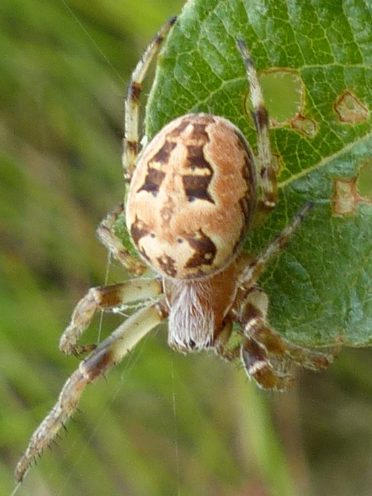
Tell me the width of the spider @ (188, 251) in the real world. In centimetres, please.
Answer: 1.3 cm
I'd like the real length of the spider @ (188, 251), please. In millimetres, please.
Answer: 24 mm
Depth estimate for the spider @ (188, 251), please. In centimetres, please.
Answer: 4.7 cm
